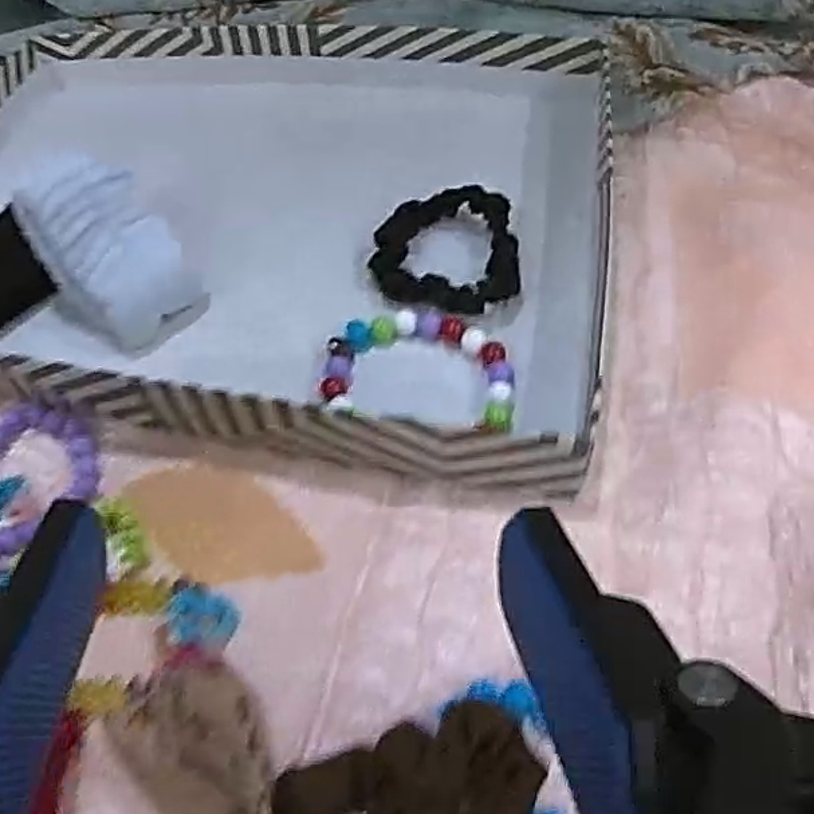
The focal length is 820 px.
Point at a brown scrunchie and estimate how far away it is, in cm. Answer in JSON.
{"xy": [447, 798], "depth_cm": 16.4}
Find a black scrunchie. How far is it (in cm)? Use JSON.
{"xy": [499, 283], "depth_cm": 30.1}
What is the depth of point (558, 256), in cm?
31.8
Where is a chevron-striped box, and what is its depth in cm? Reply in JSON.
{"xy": [275, 144], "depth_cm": 39.8}
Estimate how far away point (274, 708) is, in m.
0.215
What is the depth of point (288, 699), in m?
0.217
